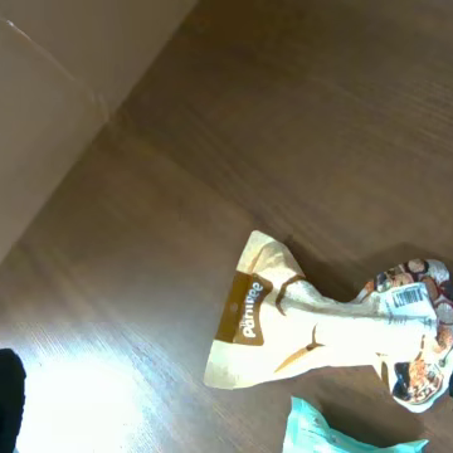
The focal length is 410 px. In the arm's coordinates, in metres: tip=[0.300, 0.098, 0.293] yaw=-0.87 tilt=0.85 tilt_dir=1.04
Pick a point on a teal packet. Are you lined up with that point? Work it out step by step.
Teal packet: pixel (310, 434)
Spot straight below the gripper: (367, 369)
Gap right in the picture ~ -0.046 m
Gap up in the picture ~ -0.051 m
Picture right, in the arm's axes = (cos(yaw), sin(yaw)) = (cos(-0.87), sin(-0.87)) = (0.645, -0.764)
Picture up, in the arm's axes = (-sin(yaw), cos(yaw)) = (0.764, 0.645)
Move = gap right * picture right + gap up * picture up = -0.046 * (0.645, -0.764) + (-0.051) * (0.764, 0.645) = (-0.069, 0.002) m
Goal = tip + move = (0.300, 0.098) + (-0.069, 0.002) = (0.231, 0.100) m
Distance to move = sqrt((-0.069)**2 + 0.002**2) = 0.069 m
Lined up (within 0.02 m)? 0.069 >= 0.02, so no
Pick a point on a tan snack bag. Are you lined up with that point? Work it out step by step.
Tan snack bag: pixel (291, 332)
Spot straight below the gripper: (367, 369)
Gap right in the picture ~ -0.059 m
Gap up in the picture ~ 0.030 m
Picture right, in the arm's axes = (cos(yaw), sin(yaw)) = (cos(-0.87), sin(-0.87)) = (0.645, -0.764)
Picture up, in the arm's axes = (-sin(yaw), cos(yaw)) = (0.764, 0.645)
Move = gap right * picture right + gap up * picture up = -0.059 * (0.645, -0.764) + 0.030 * (0.764, 0.645) = (-0.015, 0.064) m
Goal = tip + move = (0.300, 0.098) + (-0.015, 0.064) = (0.285, 0.162) m
Distance to move = sqrt((-0.015)**2 + 0.064**2) = 0.066 m
Lined up (within 0.02 m)? 0.066 >= 0.02, so no
